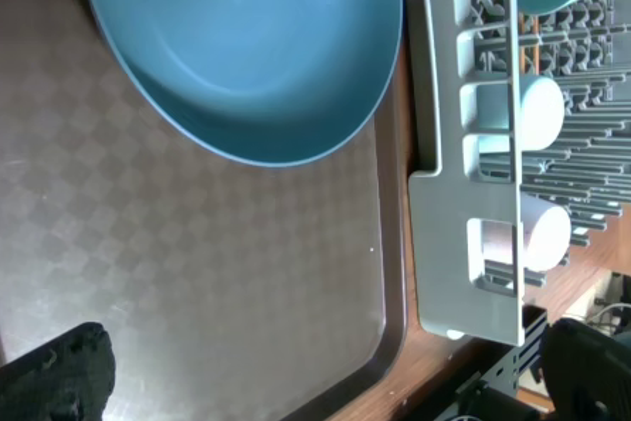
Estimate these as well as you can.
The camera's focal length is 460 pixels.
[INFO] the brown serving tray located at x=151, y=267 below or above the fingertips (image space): above
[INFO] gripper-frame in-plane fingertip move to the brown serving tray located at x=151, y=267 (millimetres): left by 99 and down by 88
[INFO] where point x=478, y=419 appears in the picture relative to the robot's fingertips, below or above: below
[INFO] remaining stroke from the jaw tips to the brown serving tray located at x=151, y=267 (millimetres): 144
